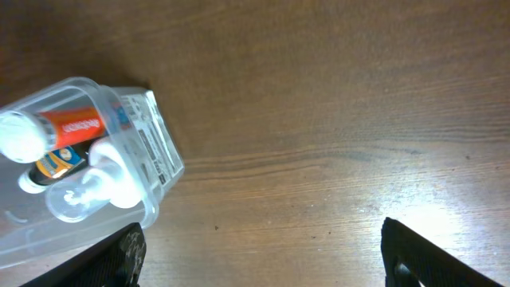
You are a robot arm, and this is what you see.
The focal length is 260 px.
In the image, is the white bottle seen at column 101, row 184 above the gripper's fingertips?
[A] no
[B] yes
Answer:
B
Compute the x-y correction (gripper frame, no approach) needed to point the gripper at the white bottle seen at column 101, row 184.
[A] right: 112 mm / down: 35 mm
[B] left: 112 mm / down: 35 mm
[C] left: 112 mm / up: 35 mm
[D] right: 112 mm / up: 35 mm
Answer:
B
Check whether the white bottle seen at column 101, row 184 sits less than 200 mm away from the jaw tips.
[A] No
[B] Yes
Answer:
B
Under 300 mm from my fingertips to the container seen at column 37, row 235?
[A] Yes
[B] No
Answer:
B
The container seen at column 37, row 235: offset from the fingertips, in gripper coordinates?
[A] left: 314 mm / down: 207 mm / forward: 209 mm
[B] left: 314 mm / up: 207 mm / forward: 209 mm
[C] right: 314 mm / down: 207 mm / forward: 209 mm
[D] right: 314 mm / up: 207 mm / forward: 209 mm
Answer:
A
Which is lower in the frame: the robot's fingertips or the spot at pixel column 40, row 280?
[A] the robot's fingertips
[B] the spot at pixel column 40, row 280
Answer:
B
